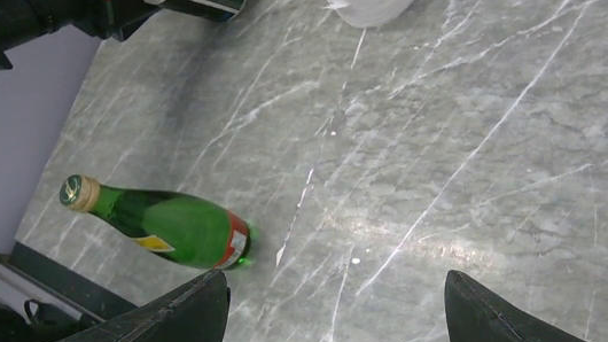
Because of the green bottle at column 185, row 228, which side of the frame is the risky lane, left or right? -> left
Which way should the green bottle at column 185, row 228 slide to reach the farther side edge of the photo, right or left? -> right
